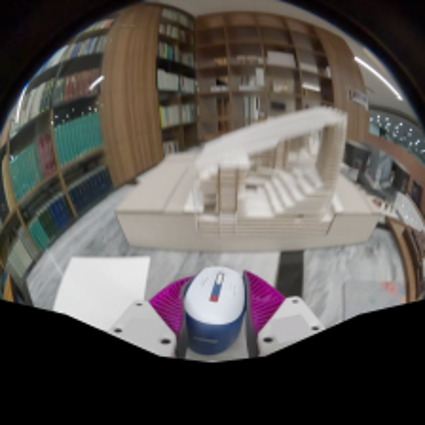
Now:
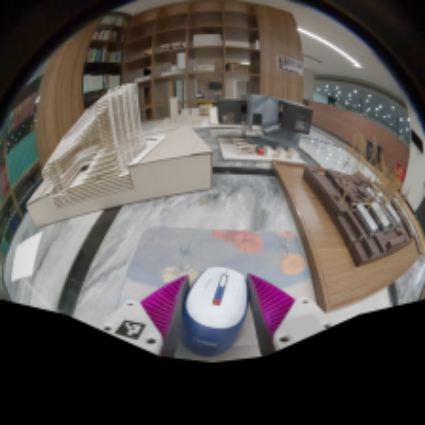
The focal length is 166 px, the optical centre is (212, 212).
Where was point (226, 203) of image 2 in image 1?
[378, 258]
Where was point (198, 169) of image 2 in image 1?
[370, 225]
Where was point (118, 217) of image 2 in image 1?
[307, 265]
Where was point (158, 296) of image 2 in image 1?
on the gripper
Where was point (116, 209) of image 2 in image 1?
[298, 254]
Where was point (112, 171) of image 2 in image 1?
[317, 214]
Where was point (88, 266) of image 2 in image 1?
hidden
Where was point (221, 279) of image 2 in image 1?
moved
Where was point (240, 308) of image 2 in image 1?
moved
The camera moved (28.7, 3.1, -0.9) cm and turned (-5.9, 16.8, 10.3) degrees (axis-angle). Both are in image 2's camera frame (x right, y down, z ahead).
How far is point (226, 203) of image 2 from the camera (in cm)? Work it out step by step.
In image 1: (378, 258)
Lens distortion: too large to triangulate
Estimated depth ≈ 32.3 cm
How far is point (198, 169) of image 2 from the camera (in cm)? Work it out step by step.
In image 1: (370, 225)
Lens distortion: too large to triangulate
Estimated depth ≈ 32.4 cm
